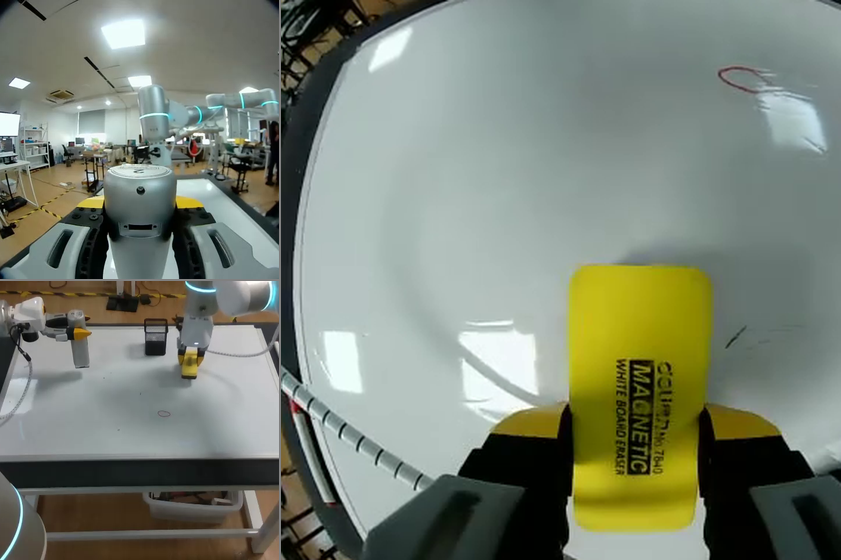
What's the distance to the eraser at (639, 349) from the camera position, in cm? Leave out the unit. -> 9.4
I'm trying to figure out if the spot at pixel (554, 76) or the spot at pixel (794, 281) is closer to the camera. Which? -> spot at pixel (794, 281)
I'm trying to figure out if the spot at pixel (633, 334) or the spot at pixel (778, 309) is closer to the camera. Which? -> spot at pixel (633, 334)
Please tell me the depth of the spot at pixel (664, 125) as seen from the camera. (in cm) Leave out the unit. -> 15.2
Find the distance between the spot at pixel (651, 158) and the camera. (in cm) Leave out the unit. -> 15.2
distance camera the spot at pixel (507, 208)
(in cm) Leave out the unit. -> 16.6
